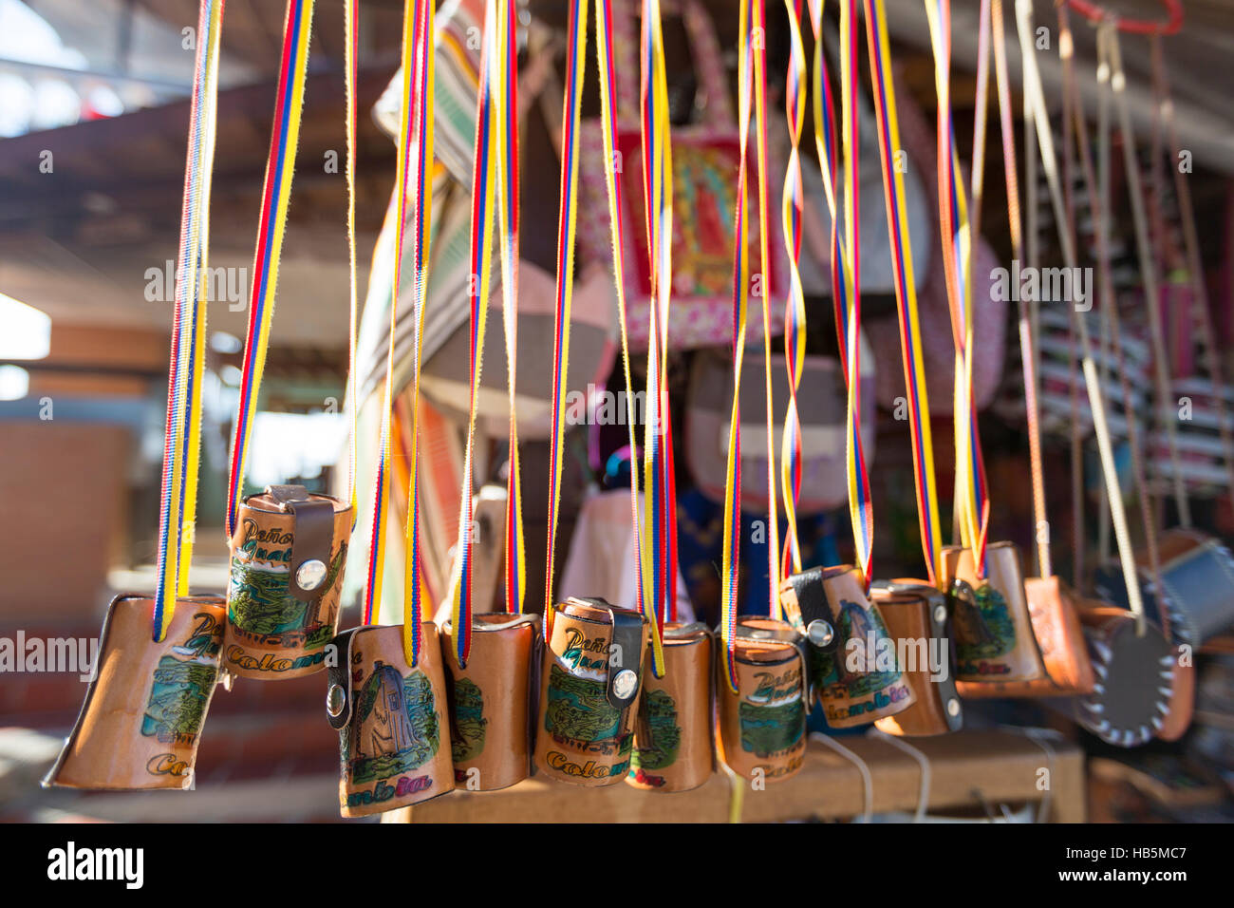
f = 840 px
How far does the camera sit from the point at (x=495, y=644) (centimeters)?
Estimated at 34.4 cm.
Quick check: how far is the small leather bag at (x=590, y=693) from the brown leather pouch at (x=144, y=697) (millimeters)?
Somewhere around 167 mm.
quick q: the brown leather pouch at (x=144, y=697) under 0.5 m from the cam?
Yes.
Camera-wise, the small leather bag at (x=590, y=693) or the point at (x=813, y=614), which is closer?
The small leather bag at (x=590, y=693), I think.
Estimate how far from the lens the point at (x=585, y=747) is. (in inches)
Depth: 13.2 in.
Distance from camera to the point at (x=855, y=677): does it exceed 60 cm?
No.
